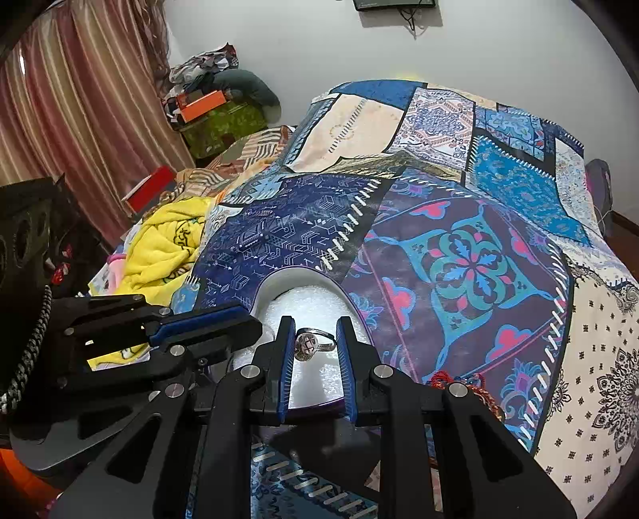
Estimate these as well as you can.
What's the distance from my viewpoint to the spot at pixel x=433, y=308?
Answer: 159 millimetres
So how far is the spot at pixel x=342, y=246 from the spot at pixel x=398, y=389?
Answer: 153 millimetres
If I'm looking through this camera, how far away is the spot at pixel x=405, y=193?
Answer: 218 millimetres
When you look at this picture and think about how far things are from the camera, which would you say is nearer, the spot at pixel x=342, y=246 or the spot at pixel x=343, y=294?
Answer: The spot at pixel x=343, y=294
